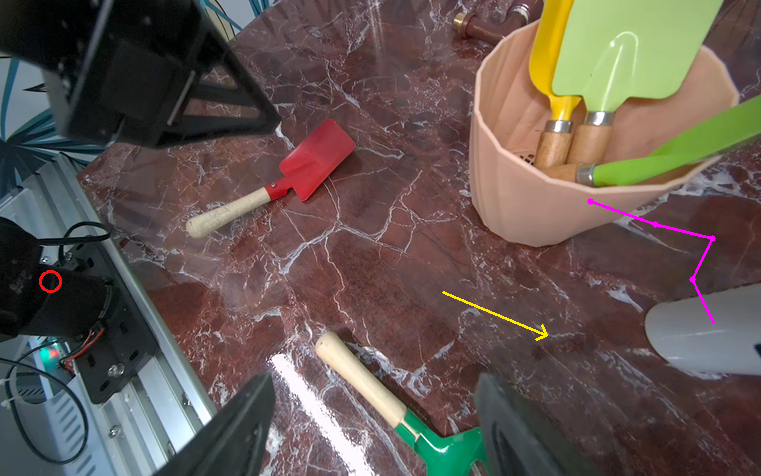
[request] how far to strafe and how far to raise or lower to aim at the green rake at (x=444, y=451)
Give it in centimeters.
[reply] right 5, down 14
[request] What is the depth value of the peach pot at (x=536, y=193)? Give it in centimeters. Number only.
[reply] 16
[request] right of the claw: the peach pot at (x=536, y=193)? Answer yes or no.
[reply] yes
